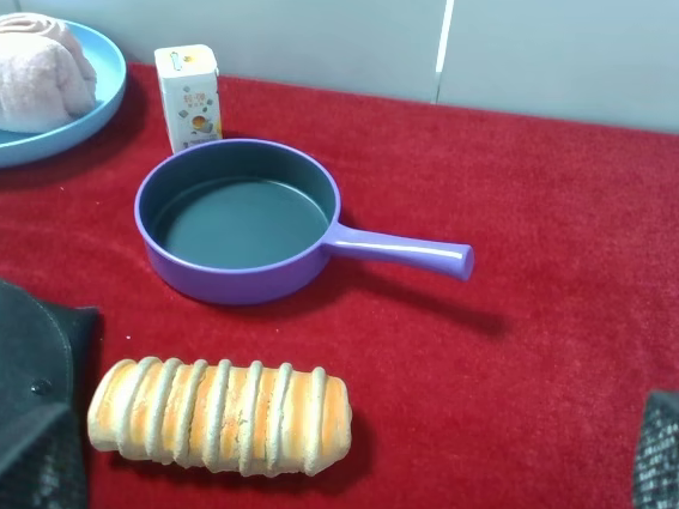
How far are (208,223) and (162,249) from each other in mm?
74

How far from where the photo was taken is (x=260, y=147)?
577 millimetres

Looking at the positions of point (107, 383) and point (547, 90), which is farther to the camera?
point (547, 90)

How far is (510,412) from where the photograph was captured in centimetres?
45.8

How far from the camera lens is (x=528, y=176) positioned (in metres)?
0.629

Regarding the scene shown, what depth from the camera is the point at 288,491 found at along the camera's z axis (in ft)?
1.353

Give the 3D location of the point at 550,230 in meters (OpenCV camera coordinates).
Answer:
(0.167, -0.019, 0.581)

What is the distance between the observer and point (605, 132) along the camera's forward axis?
684 mm

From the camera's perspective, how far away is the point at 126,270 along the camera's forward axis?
526 millimetres

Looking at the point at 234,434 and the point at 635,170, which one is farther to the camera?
the point at 635,170

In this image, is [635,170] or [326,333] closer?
[326,333]

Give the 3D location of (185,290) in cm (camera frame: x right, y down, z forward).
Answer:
(-10.7, 2.5, 50.5)

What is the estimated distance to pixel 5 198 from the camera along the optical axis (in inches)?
22.54

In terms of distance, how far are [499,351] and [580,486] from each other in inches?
3.98

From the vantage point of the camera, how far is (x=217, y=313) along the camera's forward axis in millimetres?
501

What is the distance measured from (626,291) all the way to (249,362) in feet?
0.916

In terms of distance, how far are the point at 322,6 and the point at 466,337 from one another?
0.355 metres

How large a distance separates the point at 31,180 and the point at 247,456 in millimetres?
323

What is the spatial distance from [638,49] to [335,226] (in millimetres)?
352

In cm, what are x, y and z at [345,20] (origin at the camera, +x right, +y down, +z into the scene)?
(0.6, -21.8, 68.9)

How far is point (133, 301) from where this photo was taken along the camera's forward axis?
50.5cm

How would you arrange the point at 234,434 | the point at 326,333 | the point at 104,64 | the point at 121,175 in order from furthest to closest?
1. the point at 104,64
2. the point at 121,175
3. the point at 326,333
4. the point at 234,434

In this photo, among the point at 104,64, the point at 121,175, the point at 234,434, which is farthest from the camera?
the point at 104,64
